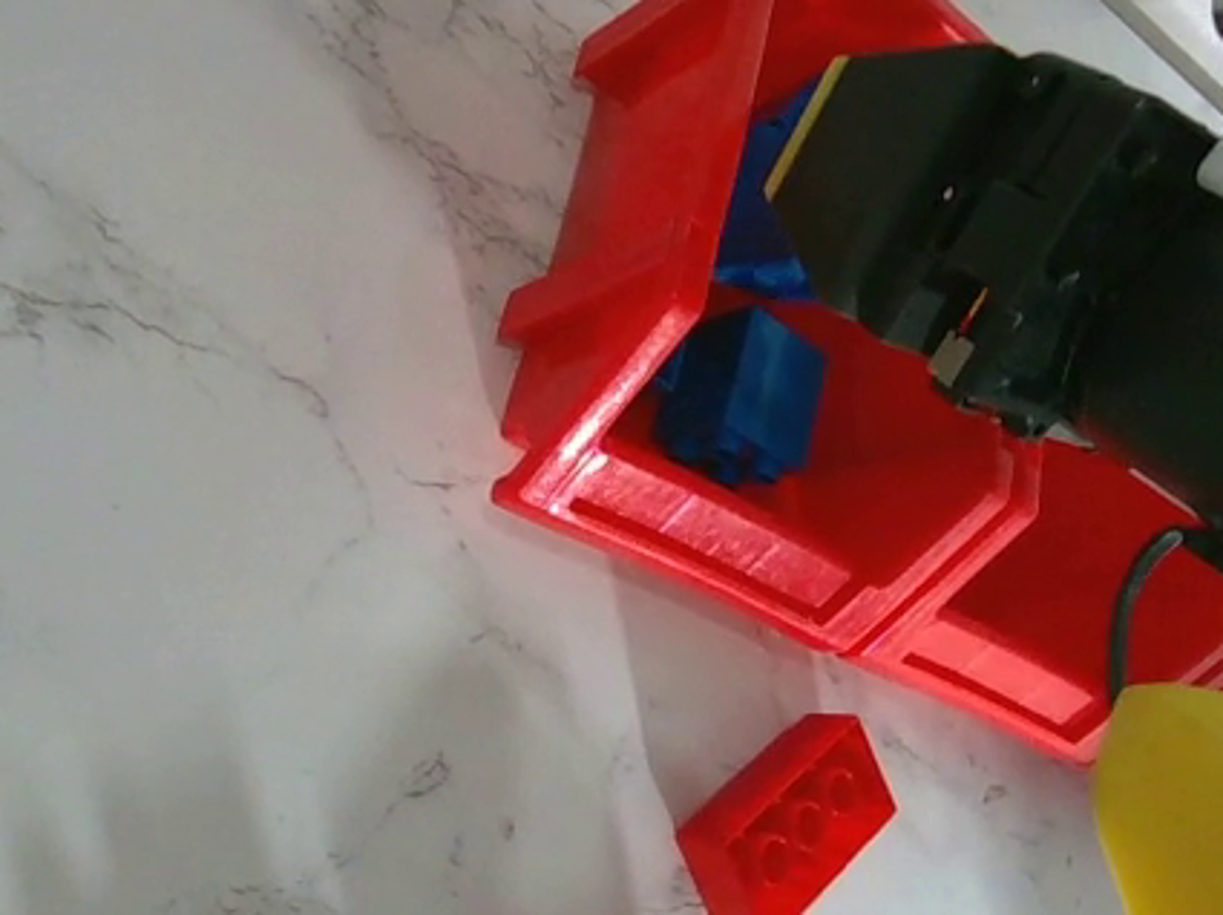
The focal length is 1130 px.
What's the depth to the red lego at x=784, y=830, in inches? Around 12.0 inches.
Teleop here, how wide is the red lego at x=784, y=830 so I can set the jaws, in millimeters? Around 37 millimeters.
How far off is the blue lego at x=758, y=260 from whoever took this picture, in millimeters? Around 312 millimeters.
